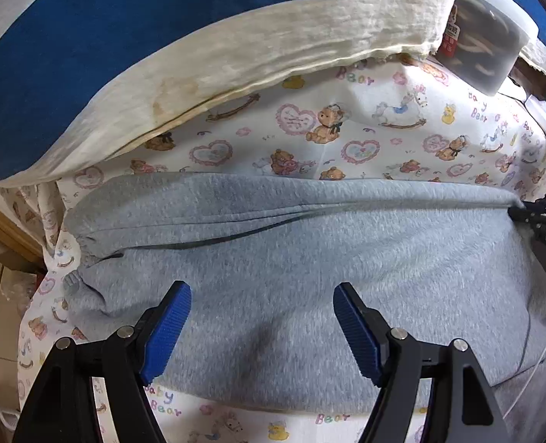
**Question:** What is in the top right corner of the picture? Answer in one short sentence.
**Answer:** It is a translucent plastic container.

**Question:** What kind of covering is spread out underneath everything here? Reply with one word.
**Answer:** Sheet

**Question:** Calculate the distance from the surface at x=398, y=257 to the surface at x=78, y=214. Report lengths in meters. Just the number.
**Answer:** 0.343

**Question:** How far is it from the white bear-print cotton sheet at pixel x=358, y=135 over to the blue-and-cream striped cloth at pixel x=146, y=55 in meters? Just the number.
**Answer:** 0.160

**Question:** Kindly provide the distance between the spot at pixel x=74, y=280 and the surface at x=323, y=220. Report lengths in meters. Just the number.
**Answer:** 0.289

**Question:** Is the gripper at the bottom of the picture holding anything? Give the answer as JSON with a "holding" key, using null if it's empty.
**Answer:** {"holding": null}

